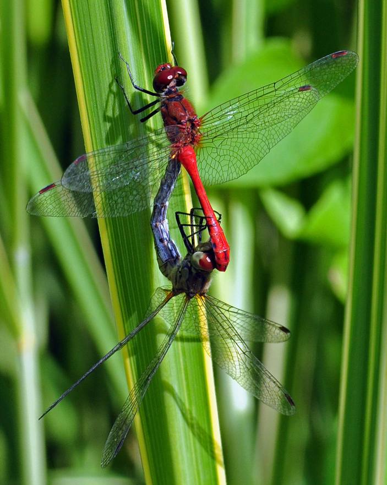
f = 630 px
### Camera distance of the mating dragonfly pair? Answer in a sentence.
From the lens, the mating dragonfly pair is about 9.7 cm away.

